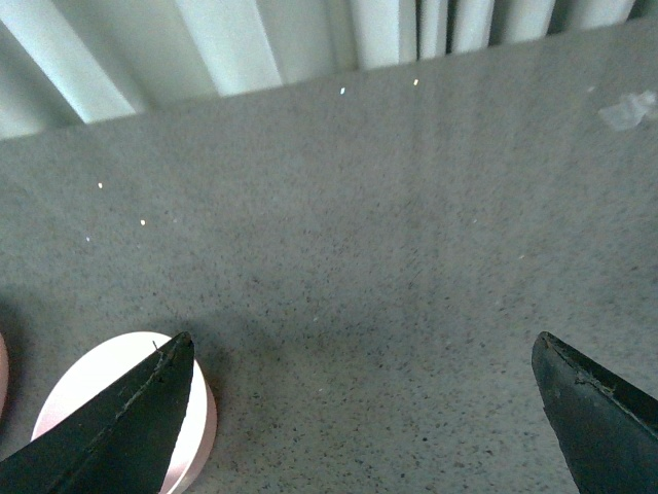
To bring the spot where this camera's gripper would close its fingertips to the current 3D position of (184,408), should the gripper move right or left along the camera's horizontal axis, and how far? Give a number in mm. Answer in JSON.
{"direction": "left", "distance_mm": 41}

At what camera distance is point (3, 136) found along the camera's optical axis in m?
0.535

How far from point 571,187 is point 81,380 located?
1.373 feet

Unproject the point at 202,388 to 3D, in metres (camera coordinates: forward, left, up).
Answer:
(0.268, 0.084, -0.090)

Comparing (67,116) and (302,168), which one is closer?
(302,168)

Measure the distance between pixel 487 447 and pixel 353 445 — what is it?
0.282ft

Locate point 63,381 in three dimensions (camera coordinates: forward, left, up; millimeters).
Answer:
(281, 184, -90)

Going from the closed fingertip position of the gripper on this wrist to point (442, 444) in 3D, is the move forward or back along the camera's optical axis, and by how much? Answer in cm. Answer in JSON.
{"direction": "forward", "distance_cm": 16.2}

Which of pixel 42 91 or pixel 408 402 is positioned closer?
pixel 408 402

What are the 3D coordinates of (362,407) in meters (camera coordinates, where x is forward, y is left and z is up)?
(0.283, -0.023, -0.107)

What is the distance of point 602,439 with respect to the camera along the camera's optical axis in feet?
0.254

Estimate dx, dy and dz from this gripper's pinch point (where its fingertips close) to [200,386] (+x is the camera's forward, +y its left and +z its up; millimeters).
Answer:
(169, 92, -66)

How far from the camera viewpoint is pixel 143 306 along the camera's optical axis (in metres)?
0.359

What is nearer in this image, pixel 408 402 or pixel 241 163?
pixel 408 402

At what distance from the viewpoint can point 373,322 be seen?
12.41 inches

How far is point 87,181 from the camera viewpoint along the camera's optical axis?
1.519 feet

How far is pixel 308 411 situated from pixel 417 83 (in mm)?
372

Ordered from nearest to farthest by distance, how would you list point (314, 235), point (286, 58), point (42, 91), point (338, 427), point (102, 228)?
point (338, 427) → point (314, 235) → point (102, 228) → point (286, 58) → point (42, 91)

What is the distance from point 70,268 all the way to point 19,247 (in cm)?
7.8

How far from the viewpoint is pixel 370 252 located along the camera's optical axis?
0.351 m

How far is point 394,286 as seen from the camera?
32.9 centimetres

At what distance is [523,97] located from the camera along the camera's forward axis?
1.403 feet

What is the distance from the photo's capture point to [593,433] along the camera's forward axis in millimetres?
80

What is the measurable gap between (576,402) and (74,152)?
1.873ft

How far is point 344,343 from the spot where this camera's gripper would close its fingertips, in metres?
0.215

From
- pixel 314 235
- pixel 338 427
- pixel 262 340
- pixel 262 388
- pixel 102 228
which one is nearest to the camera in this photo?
pixel 338 427

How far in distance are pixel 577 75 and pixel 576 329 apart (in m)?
0.297
